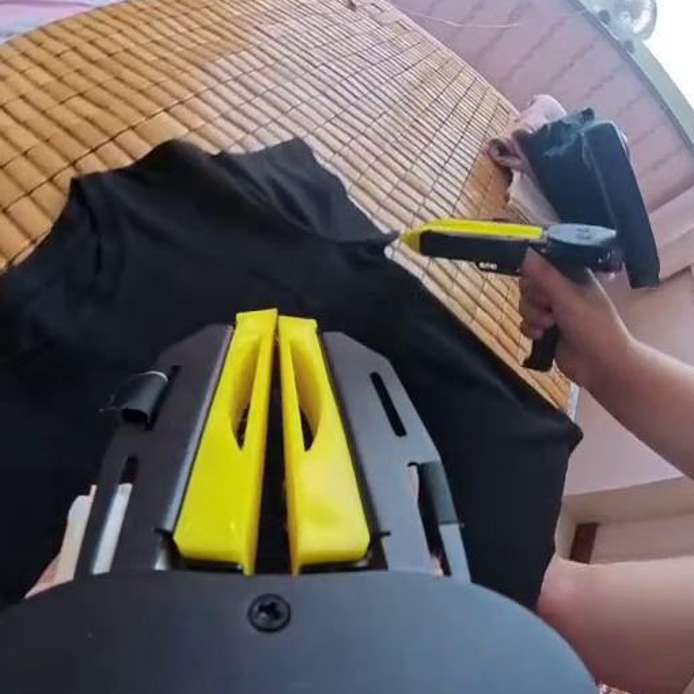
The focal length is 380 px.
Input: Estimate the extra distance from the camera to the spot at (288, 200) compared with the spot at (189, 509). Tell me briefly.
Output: The spot at (288, 200) sits 264mm further back.
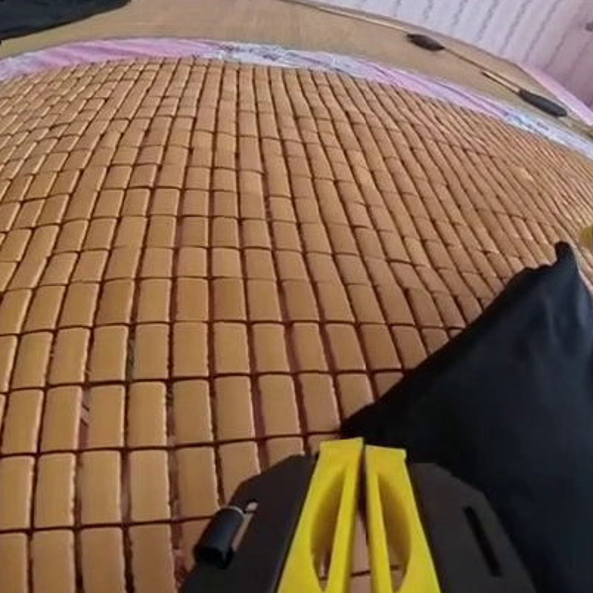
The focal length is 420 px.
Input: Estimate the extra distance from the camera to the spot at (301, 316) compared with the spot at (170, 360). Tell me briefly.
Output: The spot at (301, 316) sits 39mm further back.
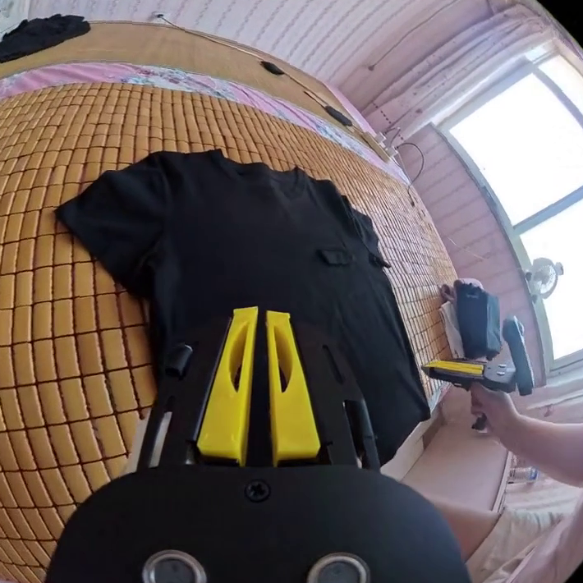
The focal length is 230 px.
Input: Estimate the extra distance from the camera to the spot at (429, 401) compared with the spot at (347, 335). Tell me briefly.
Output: The spot at (429, 401) sits 103mm further back.
